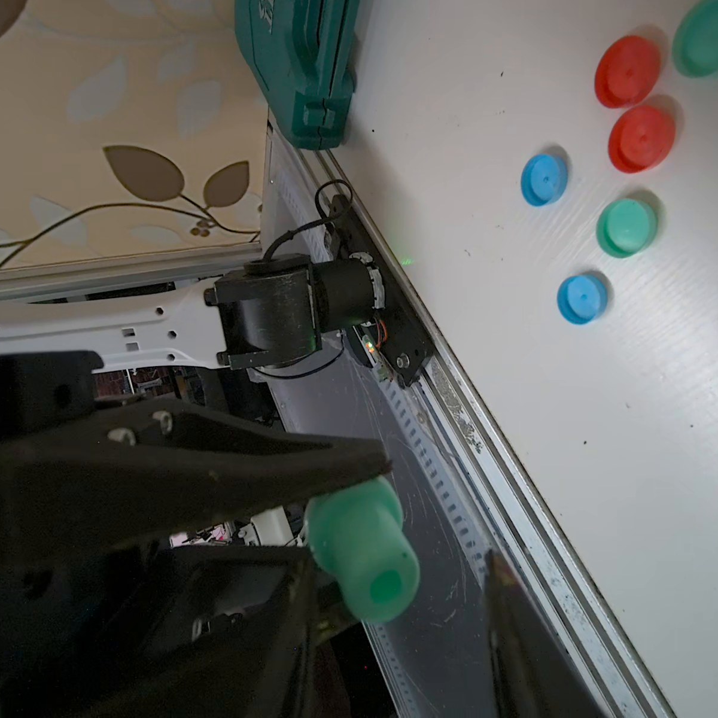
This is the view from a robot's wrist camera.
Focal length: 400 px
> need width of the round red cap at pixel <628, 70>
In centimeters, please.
2.7 centimeters
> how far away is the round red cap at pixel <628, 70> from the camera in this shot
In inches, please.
7.0 inches
